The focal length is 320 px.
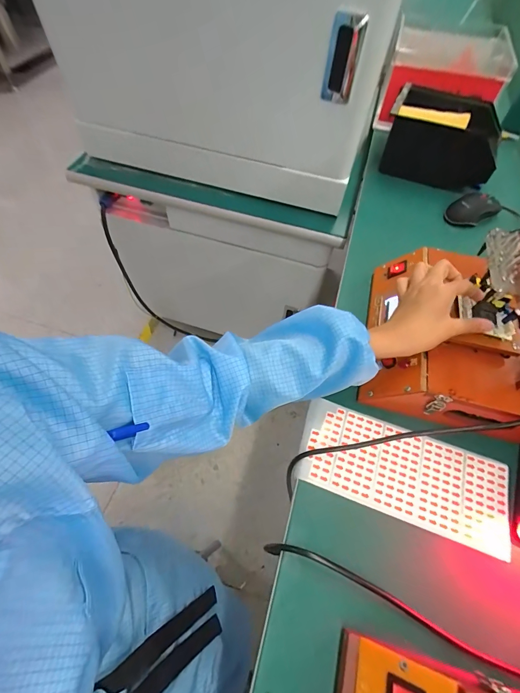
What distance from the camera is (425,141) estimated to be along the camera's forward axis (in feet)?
2.10

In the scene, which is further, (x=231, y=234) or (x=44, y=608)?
(x=231, y=234)

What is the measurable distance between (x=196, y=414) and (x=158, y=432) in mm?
49

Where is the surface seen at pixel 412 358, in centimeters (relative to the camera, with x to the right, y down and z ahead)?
(19.1, 1.4, 40.5)

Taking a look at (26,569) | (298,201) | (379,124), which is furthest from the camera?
(379,124)

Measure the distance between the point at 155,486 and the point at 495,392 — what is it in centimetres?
98.0

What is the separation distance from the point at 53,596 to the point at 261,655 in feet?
0.72

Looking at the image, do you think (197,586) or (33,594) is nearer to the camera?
(33,594)

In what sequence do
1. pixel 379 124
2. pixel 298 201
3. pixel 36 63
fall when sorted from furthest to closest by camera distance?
pixel 36 63 > pixel 379 124 > pixel 298 201

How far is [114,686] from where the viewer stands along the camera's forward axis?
0.33 m

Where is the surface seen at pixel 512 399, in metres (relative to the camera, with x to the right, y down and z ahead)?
(0.293, 0.062, 0.376)

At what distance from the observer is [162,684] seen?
379 mm

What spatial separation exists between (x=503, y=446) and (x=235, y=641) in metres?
0.49

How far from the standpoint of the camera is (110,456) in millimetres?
246

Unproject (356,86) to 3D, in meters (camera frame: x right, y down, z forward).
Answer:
(0.161, -0.431, 0.536)

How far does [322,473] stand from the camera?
0.39 metres

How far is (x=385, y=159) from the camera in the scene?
70.0cm

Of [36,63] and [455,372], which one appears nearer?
[455,372]

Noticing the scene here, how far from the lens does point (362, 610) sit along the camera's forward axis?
33.2 cm

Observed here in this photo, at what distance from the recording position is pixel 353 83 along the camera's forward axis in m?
0.54

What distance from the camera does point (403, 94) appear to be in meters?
0.69

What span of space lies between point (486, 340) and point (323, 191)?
1.538ft

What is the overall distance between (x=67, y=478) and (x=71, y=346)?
117 mm
